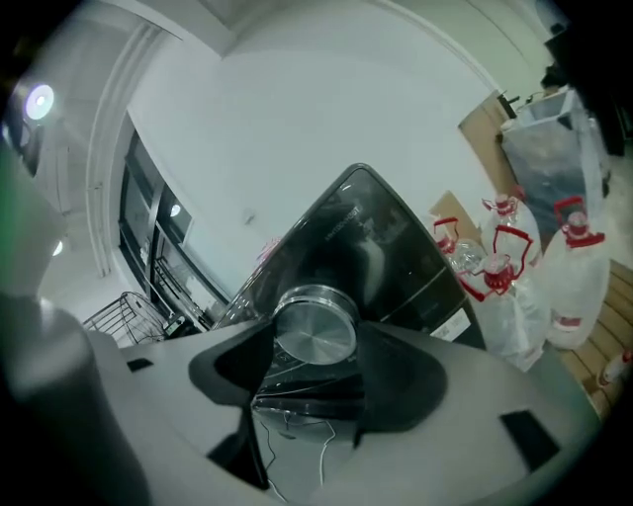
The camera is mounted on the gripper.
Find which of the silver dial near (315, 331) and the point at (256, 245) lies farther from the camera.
point at (256, 245)
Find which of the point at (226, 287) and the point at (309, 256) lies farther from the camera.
point at (226, 287)
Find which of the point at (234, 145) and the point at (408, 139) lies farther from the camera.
point at (234, 145)
